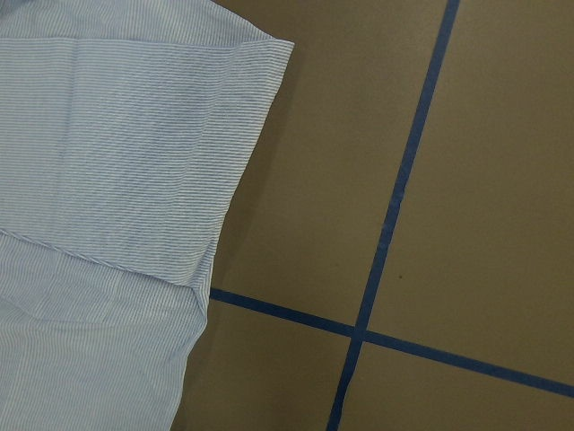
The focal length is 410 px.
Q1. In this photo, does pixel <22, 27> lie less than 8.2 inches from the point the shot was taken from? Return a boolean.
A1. false

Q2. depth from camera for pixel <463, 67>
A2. It's roughly 350 millimetres from the lens.

